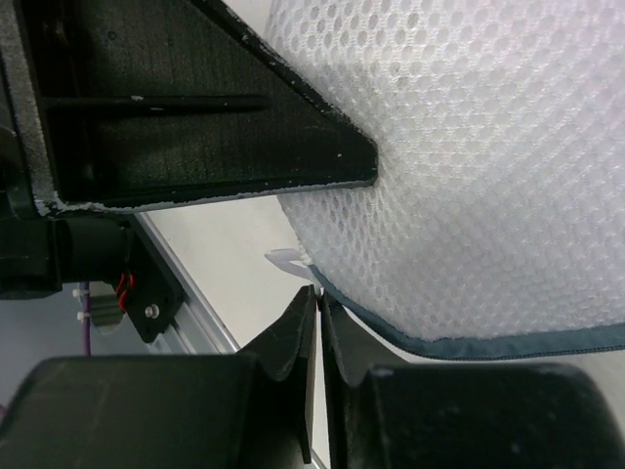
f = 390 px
### Looking at this photo, what's the depth of the spot at pixel (579, 322)? Roughly is fine.
106 millimeters

### how far away is the spot at pixel (127, 138) from the camera in this shot
Roughly is fine.
87 millimeters

### distance the spot at pixel (579, 322) and the spot at pixel (537, 194)
Roughly is fine.
41 millimeters

### does the spot at pixel (23, 233) exceed 500 millimeters in distance from the camera
No

### From this vantage point, how far off is the spot at pixel (563, 153)? Roughly is fine.
90 millimeters

### What's the distance from my viewpoint to the spot at pixel (261, 371)? Roughly is fine.
41 millimeters

